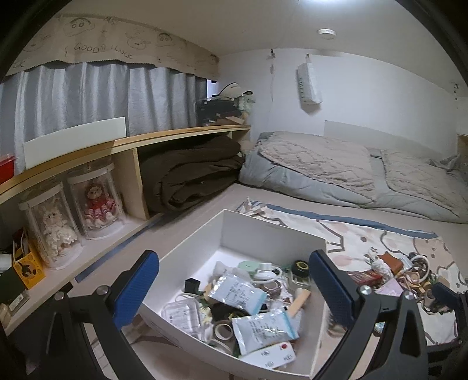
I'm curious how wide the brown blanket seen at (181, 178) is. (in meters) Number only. 0.201
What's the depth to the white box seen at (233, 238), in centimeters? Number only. 46.4
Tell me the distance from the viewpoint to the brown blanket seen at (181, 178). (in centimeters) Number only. 56.5
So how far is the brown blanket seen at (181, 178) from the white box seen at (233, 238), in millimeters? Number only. 259
